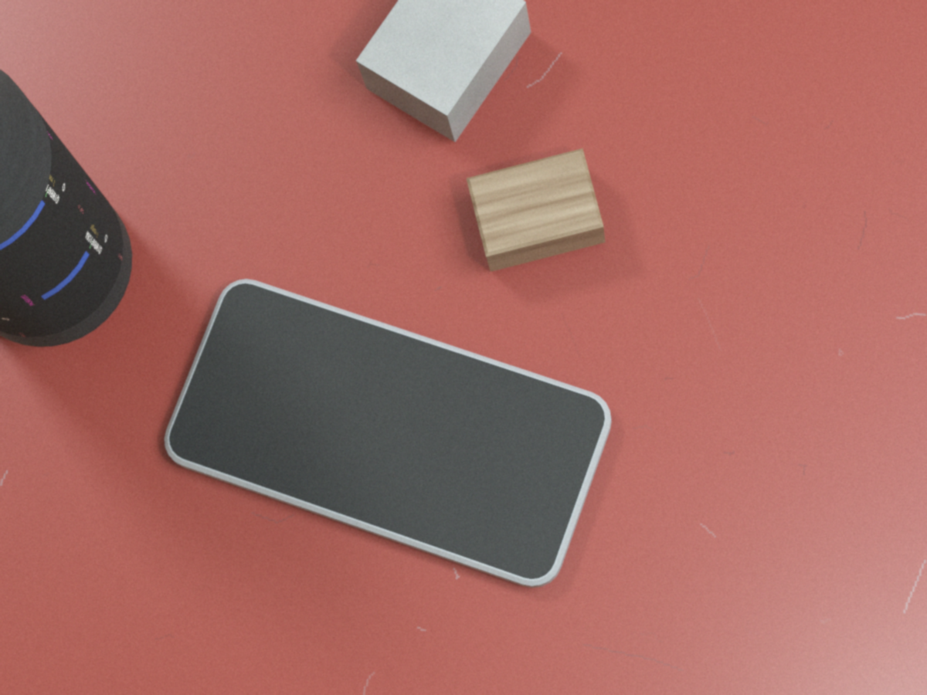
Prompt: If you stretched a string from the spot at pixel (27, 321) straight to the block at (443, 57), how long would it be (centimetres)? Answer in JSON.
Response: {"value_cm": 17.7}

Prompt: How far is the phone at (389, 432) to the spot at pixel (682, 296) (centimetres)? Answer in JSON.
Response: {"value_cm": 11.7}

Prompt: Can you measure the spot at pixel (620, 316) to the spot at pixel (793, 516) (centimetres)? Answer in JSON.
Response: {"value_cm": 9.5}

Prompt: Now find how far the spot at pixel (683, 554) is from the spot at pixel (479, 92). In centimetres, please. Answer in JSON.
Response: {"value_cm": 18.5}

